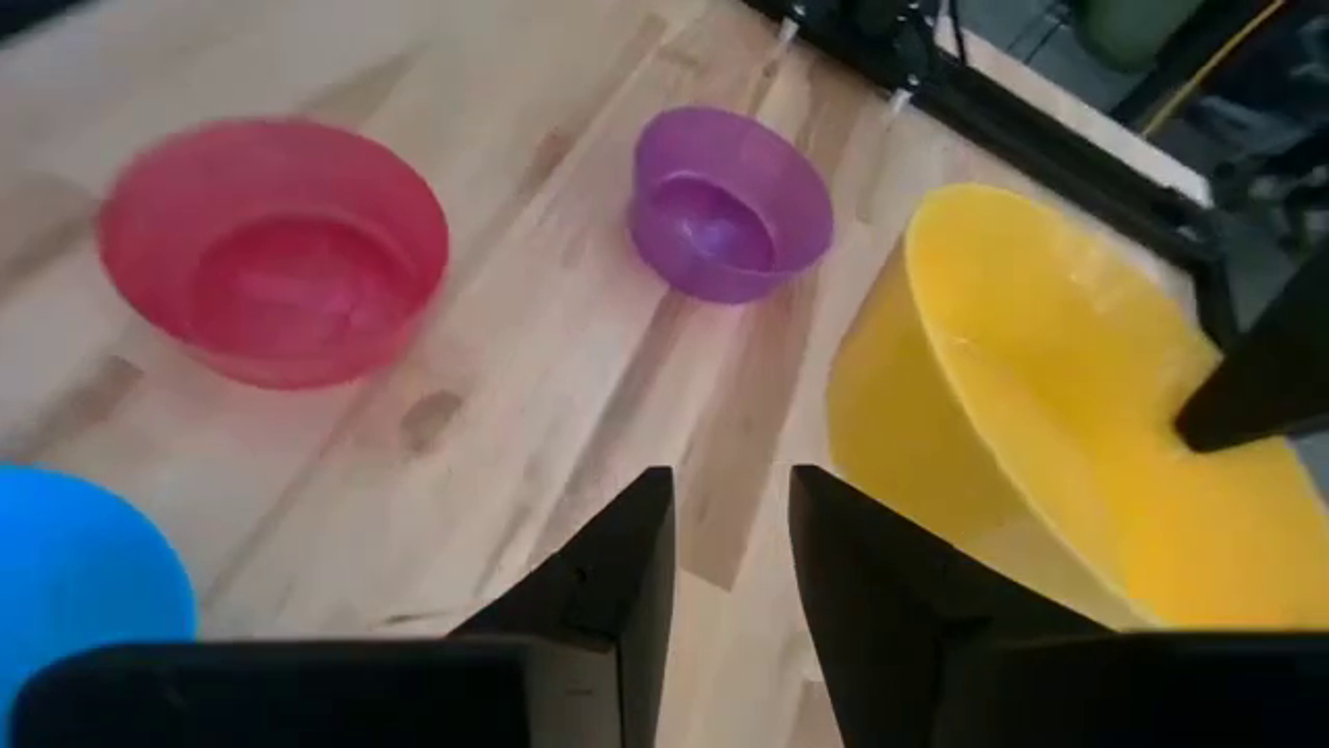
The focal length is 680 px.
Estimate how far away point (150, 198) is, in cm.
25.6
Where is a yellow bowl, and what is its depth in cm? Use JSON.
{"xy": [1022, 364], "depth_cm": 19.6}
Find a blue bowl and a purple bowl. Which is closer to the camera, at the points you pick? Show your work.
Blue bowl: at (94, 580), depth ≈ 21.4 cm
Purple bowl: at (731, 219), depth ≈ 41.5 cm
Depths: 21.4 < 41.5
Answer: blue bowl
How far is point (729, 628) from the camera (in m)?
0.29
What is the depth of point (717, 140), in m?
0.40
